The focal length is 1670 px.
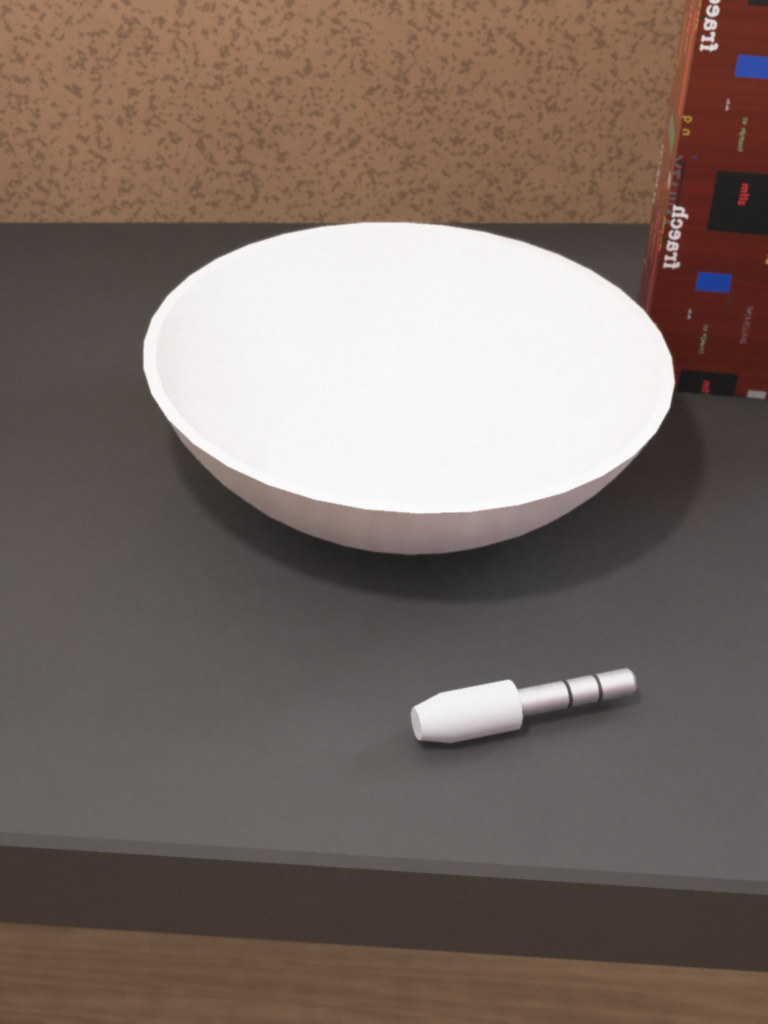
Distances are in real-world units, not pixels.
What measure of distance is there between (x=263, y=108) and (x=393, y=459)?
0.150 m

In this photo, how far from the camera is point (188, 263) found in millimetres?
546

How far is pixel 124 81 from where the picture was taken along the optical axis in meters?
0.535

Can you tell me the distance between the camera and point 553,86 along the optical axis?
54.7 centimetres

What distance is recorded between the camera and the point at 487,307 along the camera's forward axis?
0.488 metres

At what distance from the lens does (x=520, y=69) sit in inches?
21.36

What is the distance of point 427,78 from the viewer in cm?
54.2

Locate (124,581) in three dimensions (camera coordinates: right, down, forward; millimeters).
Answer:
(-65, 17, 420)

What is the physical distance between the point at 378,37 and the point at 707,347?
14.8 cm

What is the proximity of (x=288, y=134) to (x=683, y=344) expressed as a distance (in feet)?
0.504

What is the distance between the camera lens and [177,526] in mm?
438

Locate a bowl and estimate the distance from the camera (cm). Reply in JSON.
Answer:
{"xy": [407, 382], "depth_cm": 48.8}

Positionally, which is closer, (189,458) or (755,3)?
(755,3)

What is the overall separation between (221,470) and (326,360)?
94 mm

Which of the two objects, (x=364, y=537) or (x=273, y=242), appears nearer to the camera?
(x=364, y=537)

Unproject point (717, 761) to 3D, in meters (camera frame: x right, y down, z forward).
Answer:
(0.076, 0.057, 0.380)

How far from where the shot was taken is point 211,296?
464 millimetres

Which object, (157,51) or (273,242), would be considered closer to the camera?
(273,242)
